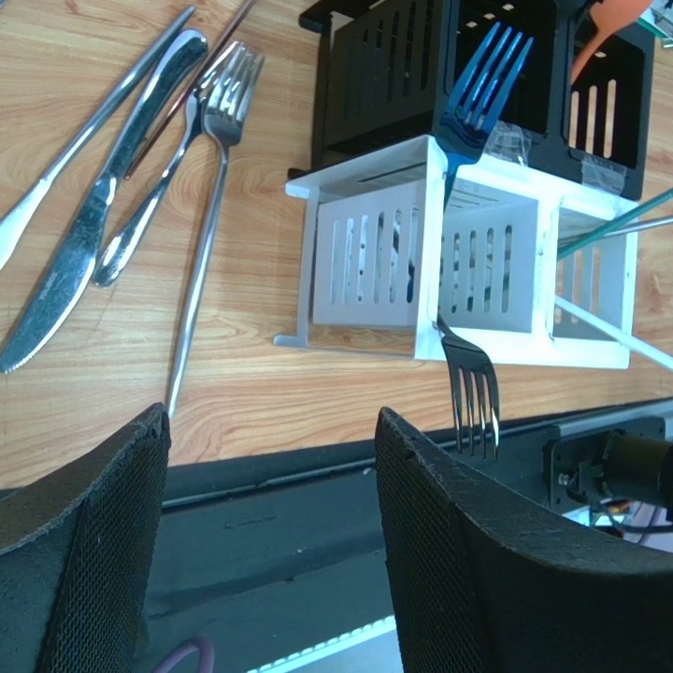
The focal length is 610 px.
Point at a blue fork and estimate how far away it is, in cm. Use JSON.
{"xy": [487, 78], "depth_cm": 28.5}
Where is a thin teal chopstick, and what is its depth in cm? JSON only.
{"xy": [616, 225], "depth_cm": 37.2}
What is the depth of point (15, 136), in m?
0.313
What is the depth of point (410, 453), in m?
0.110
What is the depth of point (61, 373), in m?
0.333
